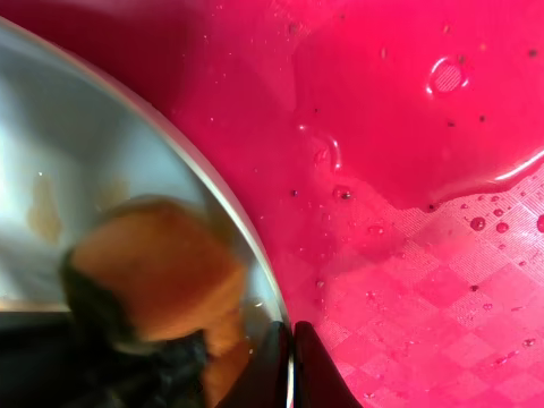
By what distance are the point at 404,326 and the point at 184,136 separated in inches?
3.45

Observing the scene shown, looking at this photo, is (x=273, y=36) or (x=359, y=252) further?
(x=359, y=252)

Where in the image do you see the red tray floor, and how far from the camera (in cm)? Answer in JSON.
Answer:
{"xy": [475, 282], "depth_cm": 10.2}

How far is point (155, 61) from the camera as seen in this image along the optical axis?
0.290 ft

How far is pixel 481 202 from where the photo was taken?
0.09 meters

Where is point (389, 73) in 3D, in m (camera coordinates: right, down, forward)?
(0.026, -0.029, 0.080)

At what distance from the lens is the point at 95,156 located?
102mm

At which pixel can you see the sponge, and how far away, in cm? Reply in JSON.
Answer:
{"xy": [158, 282], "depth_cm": 9.5}

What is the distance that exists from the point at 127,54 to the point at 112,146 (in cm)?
2.4

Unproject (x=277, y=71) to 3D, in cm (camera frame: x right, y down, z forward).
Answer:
(0.1, -3.0, 8.4)

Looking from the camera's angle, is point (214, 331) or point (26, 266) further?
point (26, 266)

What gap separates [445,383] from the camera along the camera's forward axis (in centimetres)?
12.3

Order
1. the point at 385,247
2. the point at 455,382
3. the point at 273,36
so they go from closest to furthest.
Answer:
the point at 273,36 → the point at 385,247 → the point at 455,382

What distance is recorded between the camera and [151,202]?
10.5 cm

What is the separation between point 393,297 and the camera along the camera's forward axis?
11.0 centimetres

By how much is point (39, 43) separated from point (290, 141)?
0.213 ft

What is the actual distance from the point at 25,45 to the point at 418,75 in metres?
0.09

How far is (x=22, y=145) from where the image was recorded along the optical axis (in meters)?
0.10

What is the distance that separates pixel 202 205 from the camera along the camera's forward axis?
0.335 feet
